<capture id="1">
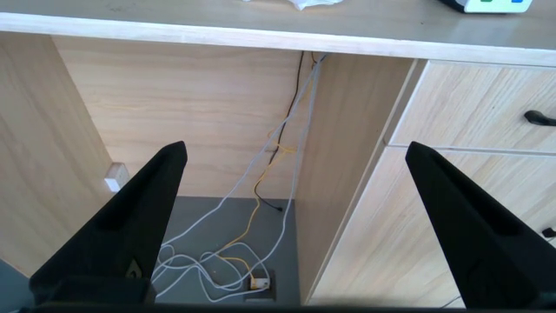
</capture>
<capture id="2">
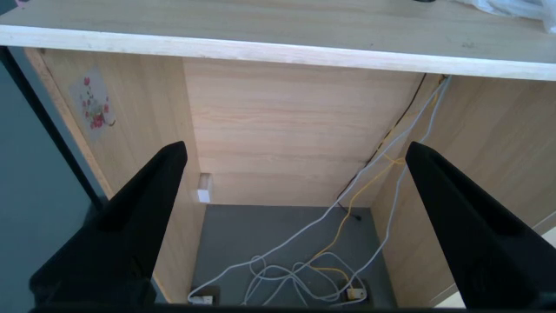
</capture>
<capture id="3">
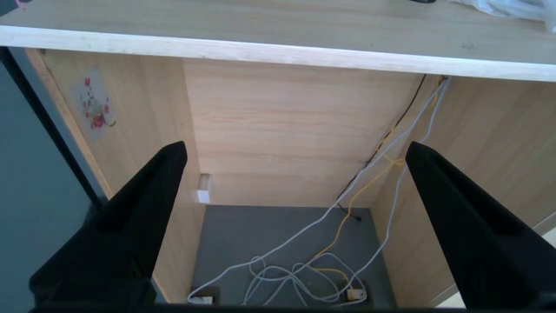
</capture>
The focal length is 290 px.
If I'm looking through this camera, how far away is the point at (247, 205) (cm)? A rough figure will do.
Approx. 125 centimeters.
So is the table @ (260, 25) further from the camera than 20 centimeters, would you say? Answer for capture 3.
Yes.
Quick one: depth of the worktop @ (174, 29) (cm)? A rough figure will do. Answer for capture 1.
Approx. 28 centimeters.
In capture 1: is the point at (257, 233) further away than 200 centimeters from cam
No.
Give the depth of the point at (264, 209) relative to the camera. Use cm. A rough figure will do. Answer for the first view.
Approx. 124 centimeters.
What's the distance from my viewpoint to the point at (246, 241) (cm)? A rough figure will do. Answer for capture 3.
Approx. 115 centimeters.
